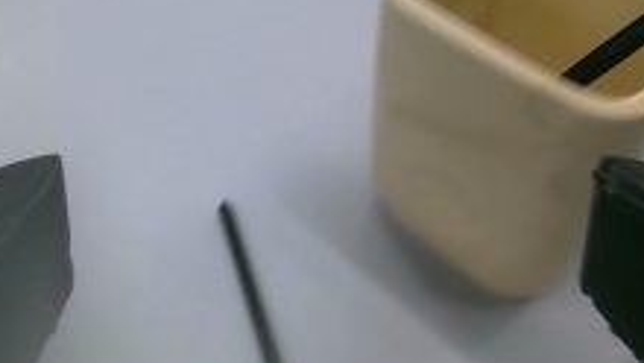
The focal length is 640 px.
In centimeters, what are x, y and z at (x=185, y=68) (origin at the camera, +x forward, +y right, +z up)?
(30.9, -6.8, 5.6)

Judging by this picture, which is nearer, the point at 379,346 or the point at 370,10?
the point at 379,346

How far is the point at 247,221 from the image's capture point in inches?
10.30

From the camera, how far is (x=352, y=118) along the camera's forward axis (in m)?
0.290

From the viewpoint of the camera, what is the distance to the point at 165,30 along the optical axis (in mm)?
325

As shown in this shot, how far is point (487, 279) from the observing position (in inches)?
9.06

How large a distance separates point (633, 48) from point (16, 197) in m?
0.179

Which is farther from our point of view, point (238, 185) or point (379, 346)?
point (238, 185)

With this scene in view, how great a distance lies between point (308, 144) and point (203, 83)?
6.4 centimetres

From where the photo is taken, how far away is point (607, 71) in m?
0.198

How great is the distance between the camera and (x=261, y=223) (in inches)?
10.27

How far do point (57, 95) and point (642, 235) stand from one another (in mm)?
279

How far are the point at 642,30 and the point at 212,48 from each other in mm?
198

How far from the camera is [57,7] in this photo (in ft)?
1.107

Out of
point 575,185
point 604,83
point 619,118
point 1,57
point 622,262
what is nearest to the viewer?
point 622,262

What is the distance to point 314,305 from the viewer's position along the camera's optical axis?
0.241 metres

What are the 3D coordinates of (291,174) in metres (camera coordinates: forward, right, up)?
(0.274, -0.014, 0.003)

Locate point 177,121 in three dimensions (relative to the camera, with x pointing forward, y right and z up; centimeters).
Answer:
(29.1, -6.8, 2.8)

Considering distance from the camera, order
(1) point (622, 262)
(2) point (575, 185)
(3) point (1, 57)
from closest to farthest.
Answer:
(1) point (622, 262), (2) point (575, 185), (3) point (1, 57)

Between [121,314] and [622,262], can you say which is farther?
[121,314]

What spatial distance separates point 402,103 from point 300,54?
0.422 ft

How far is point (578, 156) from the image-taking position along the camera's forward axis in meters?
0.161

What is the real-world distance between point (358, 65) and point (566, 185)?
0.154 m
